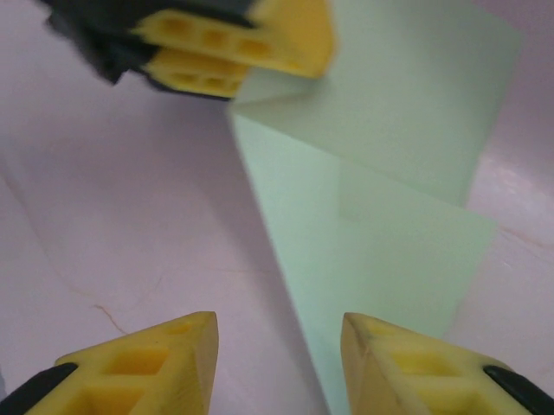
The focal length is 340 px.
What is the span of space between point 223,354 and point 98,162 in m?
0.144

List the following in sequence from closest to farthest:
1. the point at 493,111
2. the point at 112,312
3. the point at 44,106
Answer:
the point at 493,111 → the point at 112,312 → the point at 44,106

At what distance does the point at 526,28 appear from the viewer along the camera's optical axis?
15.4 centimetres

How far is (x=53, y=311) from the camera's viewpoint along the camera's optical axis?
0.183 meters

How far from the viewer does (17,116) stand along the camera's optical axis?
0.844ft

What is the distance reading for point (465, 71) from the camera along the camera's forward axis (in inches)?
6.16

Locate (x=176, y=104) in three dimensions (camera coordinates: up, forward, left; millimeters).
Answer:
(63, 207, 61)

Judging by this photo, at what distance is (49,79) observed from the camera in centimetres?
26.1

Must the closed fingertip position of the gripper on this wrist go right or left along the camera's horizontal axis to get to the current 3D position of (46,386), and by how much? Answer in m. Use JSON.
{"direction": "left", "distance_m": 0.041}

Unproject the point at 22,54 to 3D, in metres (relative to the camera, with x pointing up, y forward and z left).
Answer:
(0.130, 0.285, 0.214)

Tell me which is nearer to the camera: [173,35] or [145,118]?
[173,35]

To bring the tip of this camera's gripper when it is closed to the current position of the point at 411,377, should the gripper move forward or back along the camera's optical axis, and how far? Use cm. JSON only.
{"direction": "back", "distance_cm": 3.3}

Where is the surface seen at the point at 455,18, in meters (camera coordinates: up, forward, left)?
(0.094, 0.168, -0.090)

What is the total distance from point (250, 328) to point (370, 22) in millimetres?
168

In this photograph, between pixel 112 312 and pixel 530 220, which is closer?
pixel 530 220

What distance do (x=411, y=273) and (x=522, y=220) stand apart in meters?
0.046

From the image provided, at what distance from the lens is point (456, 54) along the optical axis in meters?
0.161

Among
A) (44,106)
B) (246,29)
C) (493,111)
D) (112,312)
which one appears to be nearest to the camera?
(246,29)

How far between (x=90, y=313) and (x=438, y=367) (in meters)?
0.168

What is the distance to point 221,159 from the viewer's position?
182mm

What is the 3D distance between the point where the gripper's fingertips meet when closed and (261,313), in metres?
0.055

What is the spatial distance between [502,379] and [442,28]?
167mm

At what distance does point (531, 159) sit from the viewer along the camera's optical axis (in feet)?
0.442

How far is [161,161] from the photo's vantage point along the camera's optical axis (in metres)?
0.195

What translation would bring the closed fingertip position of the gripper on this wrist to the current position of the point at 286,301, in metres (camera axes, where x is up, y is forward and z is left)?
(-0.007, 0.052, -0.004)

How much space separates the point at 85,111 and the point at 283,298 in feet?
0.631
